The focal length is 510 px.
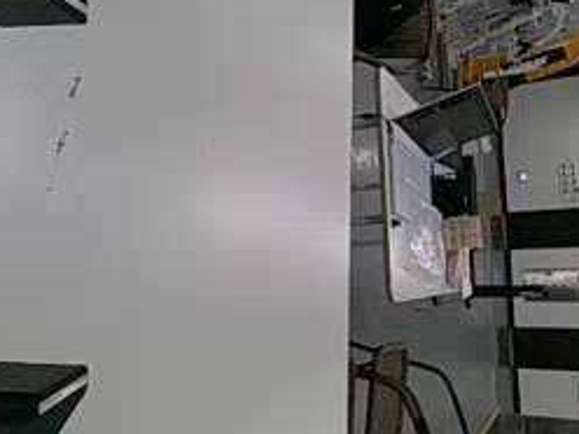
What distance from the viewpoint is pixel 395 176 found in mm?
1247

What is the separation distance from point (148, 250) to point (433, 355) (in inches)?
173.94

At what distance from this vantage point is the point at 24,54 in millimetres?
300

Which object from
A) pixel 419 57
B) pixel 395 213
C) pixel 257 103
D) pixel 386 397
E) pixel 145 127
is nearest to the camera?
pixel 145 127

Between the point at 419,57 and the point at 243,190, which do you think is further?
the point at 419,57

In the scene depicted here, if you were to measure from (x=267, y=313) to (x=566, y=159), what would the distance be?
23.796 feet

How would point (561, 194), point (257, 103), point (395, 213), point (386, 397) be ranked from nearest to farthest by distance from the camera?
point (257, 103)
point (395, 213)
point (386, 397)
point (561, 194)

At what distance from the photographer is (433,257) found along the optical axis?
4.815ft

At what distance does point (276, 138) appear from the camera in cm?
54.4

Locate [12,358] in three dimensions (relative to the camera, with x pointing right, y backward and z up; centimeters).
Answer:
(-14.8, -28.6, -7.5)

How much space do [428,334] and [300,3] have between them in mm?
4120

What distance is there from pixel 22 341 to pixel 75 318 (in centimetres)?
3.4

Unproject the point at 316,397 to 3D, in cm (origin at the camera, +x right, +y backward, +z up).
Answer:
(3.2, -58.1, -20.4)

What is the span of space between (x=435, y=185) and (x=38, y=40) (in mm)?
1433

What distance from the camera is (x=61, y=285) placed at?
313 mm

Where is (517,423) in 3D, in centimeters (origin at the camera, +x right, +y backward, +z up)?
(342.3, -750.5, -310.3)

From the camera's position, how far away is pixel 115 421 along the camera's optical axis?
0.341m

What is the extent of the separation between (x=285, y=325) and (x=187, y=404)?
6.23 inches

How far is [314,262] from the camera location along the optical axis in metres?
0.601

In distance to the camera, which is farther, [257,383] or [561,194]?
[561,194]

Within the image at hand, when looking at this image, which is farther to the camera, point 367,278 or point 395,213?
point 367,278

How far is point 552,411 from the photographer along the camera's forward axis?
7332mm

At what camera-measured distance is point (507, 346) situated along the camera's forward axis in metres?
7.515
